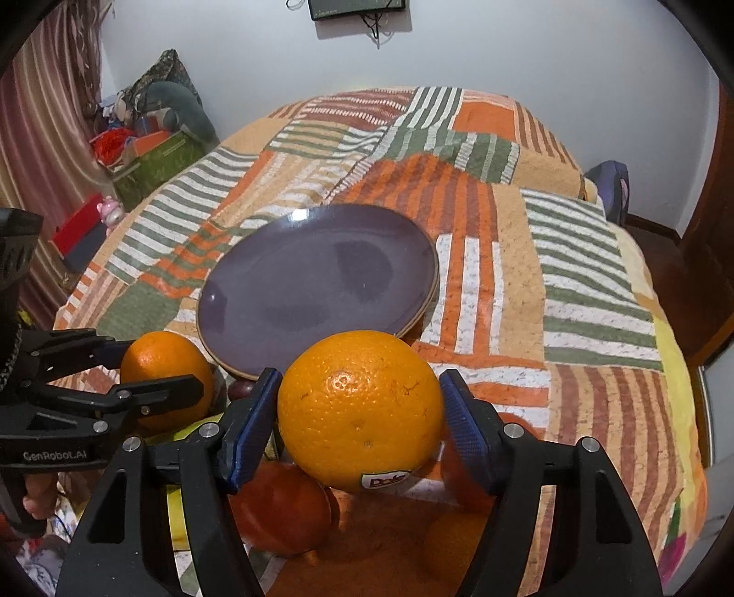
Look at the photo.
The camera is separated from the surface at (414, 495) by 116 mm.
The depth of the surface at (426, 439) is 92 mm.
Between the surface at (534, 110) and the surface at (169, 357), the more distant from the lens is the surface at (534, 110).
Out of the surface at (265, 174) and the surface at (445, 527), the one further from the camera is the surface at (265, 174).
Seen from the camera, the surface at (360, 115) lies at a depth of 444 mm.
